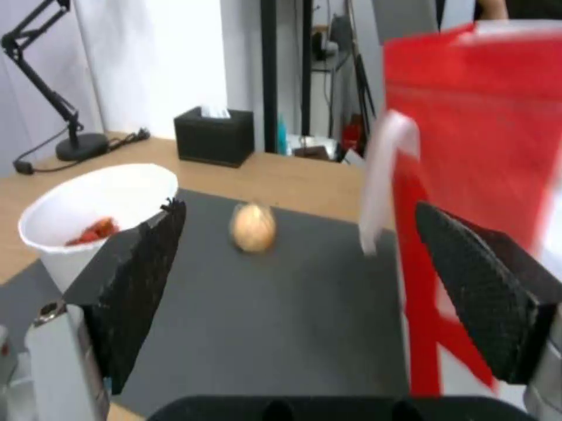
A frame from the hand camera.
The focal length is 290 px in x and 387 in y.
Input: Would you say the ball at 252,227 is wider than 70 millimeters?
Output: Yes
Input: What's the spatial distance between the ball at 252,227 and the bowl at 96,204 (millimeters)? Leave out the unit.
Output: 311
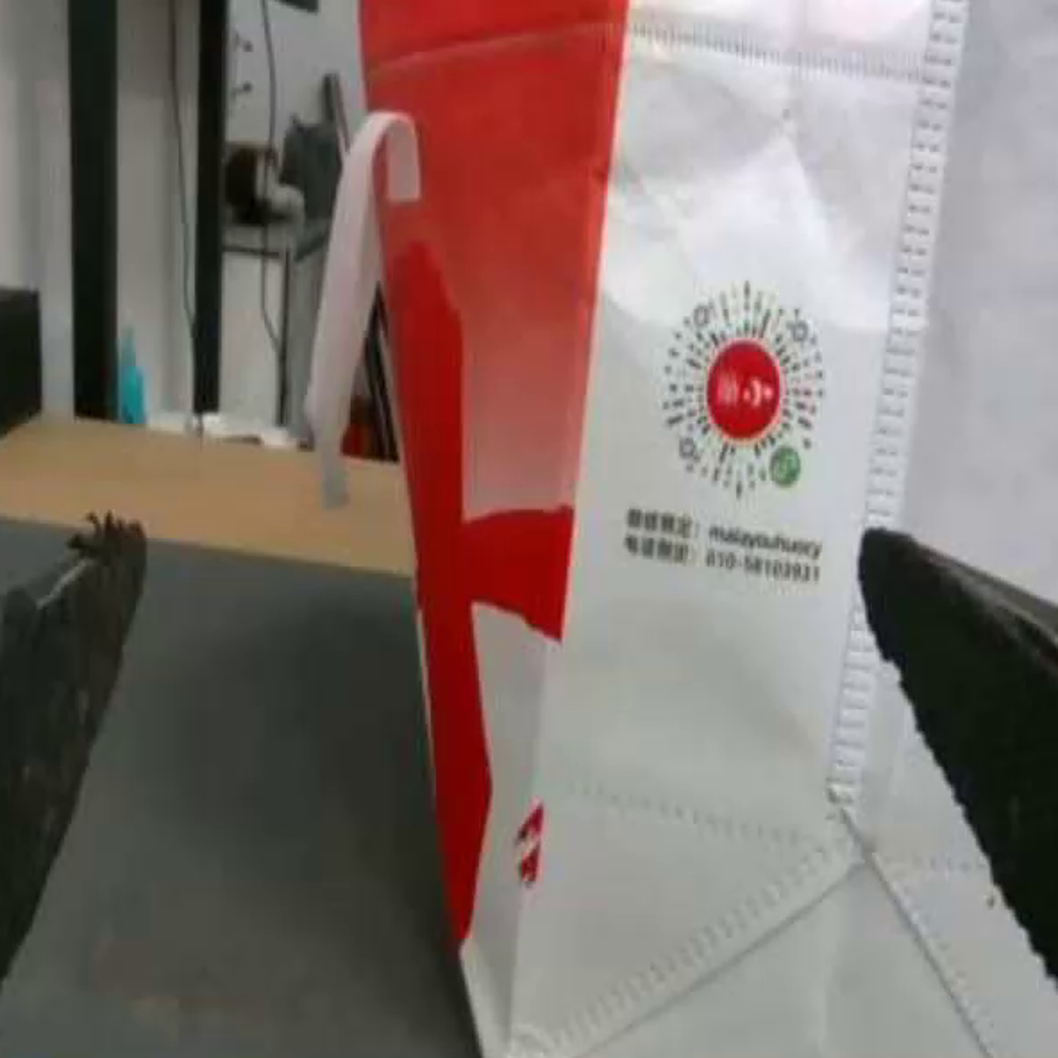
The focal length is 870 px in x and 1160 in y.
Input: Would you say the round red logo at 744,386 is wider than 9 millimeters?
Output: Yes
